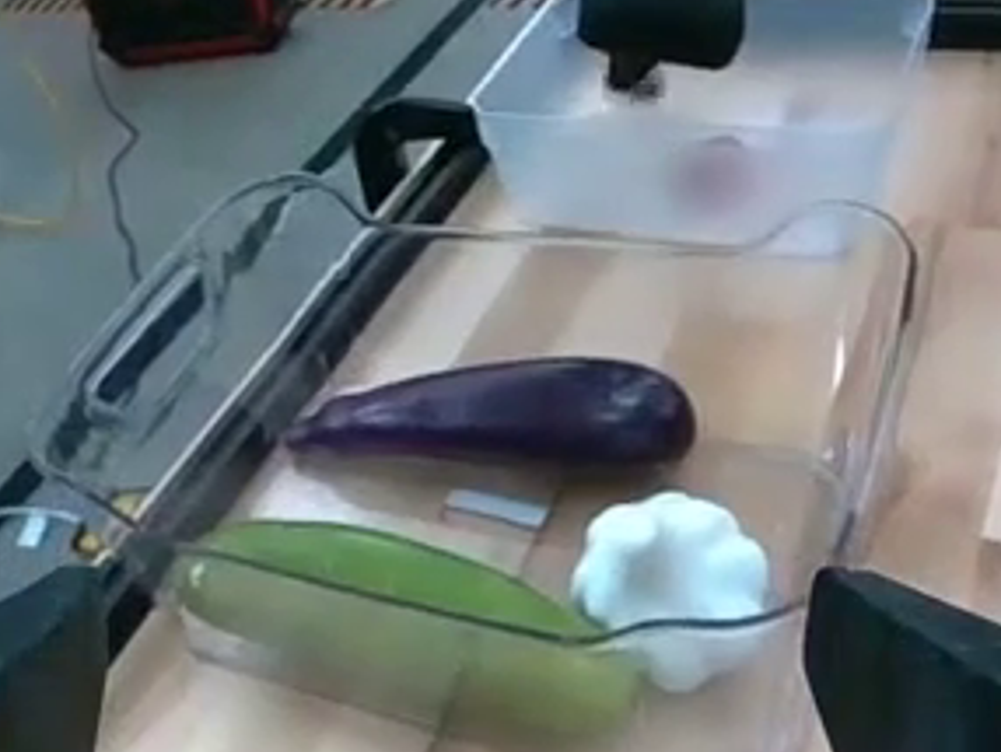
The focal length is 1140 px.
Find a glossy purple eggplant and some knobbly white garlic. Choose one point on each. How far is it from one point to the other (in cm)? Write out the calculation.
Glossy purple eggplant: at (498, 407), depth ≈ 42.6 cm
Knobbly white garlic: at (673, 578), depth ≈ 34.1 cm
Difference across the image ≈ 6.7 cm
Depth difference = 42.6 − 34.1 = 8.5 cm
Straight-line distance = √(difference across the image² + depth difference²) = √(6.7² + 8.5²) = 10.8 cm
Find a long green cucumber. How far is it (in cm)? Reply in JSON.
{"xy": [404, 617], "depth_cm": 35.8}
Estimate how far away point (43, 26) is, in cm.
333.5
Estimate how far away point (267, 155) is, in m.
2.431
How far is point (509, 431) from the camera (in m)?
0.421
